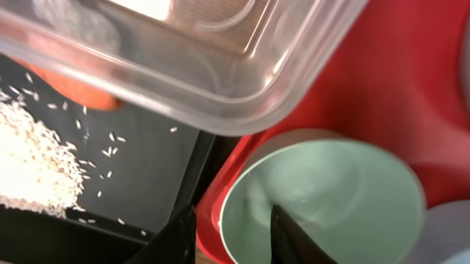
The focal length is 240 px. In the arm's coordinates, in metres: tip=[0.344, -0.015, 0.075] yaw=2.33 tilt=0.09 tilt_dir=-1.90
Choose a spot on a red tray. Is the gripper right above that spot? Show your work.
Red tray: at (384, 96)
Where the gripper would land: (238, 146)
Error right in the image ≈ 0.095 m
Error up in the image ≈ 0.032 m
Image right, in the arm's axes = (cos(yaw), sin(yaw)) = (cos(2.33), sin(2.33)) = (-0.688, 0.725)
Image up, in the arm's axes = (-sin(yaw), cos(yaw)) = (-0.725, -0.688)
Move = error right * image right + error up * image up = 0.095 * (-0.688, 0.725) + 0.032 * (-0.725, -0.688) = (-0.089, 0.047) m
New position = tip + move = (0.344, -0.015) + (-0.089, 0.047) = (0.255, 0.032) m
Length of the move = sqrt((-0.089)^2 + 0.047^2) = 0.101 m
Lined up (within 0.02 m)? 0.101 >= 0.02, so no
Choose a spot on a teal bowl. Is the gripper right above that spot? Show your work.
Teal bowl: at (345, 187)
Where the gripper would land: (238, 146)
Error right in the image ≈ 0.080 m
Error up in the image ≈ -0.036 m
Image right, in the arm's axes = (cos(yaw), sin(yaw)) = (cos(2.33), sin(2.33)) = (-0.688, 0.725)
Image up, in the arm's axes = (-sin(yaw), cos(yaw)) = (-0.725, -0.688)
Move = error right * image right + error up * image up = 0.080 * (-0.688, 0.725) + (-0.036) * (-0.725, -0.688) = (-0.029, 0.083) m
New position = tip + move = (0.344, -0.015) + (-0.029, 0.083) = (0.315, 0.068) m
Length of the move = sqrt((-0.029)^2 + 0.083^2) = 0.088 m
Lined up (within 0.02 m)? 0.088 >= 0.02, so no
